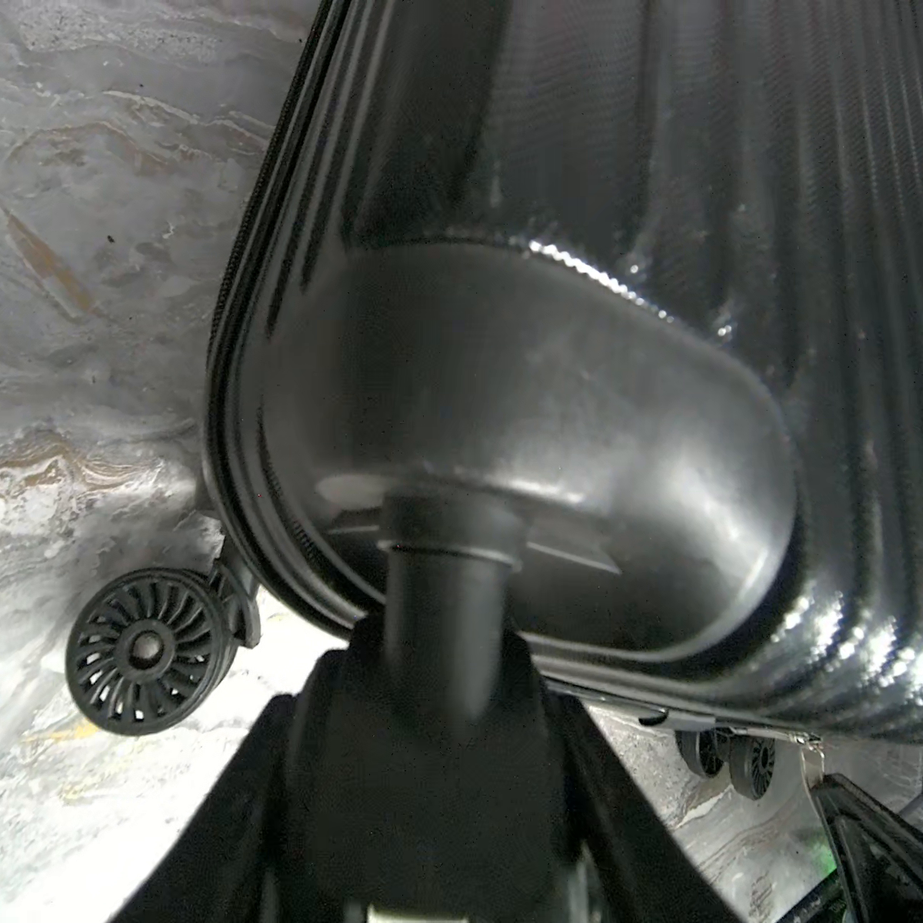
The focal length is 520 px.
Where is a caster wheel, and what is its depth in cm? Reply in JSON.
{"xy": [150, 648], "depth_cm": 20.1}
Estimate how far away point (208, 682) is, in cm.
20.4
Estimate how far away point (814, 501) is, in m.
0.09
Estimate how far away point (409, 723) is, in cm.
6.9
